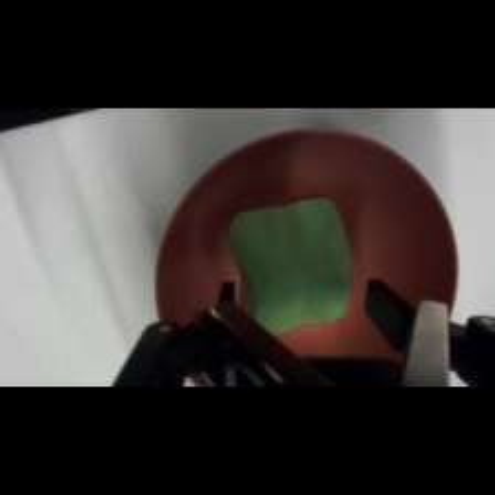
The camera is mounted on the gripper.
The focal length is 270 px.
1. I'd like to know the width of the green triangle. Use m. Leave out the unit.
0.076
2. Estimate the distance that separates the pink bowl @ (188, 237) and the green triangle @ (292, 266). Use m. Leave out the unit.
0.072
